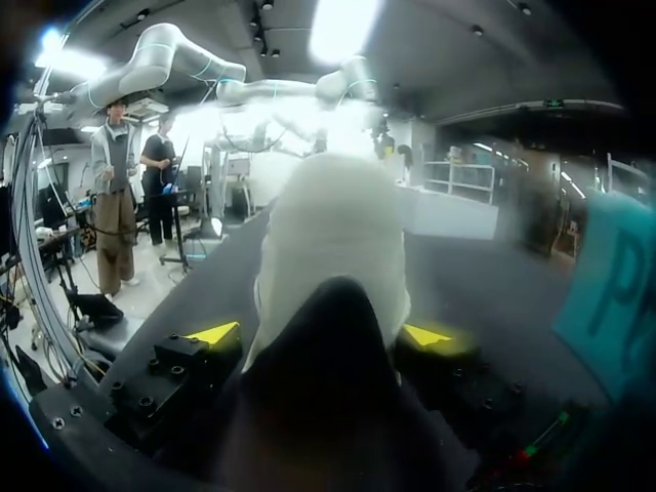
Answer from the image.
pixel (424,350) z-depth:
7 centimeters.
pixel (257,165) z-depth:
405 centimeters.
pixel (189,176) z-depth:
203 centimeters.
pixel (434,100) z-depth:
353 centimeters.
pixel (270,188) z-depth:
427 centimeters.
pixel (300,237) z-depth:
7 centimeters.
